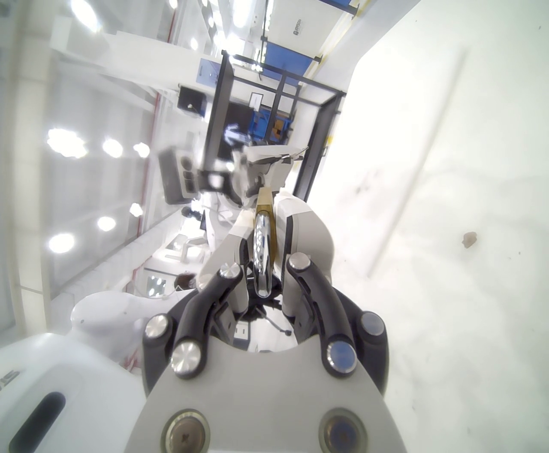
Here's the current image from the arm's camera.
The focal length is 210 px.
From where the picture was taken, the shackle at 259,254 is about 4.1 inches away.
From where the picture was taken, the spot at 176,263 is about 208.1 inches away.
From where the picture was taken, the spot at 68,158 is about 123.2 inches away.
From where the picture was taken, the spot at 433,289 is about 7.4 inches away.
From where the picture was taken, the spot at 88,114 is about 129.2 inches away.
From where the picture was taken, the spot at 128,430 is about 8.4 inches away.
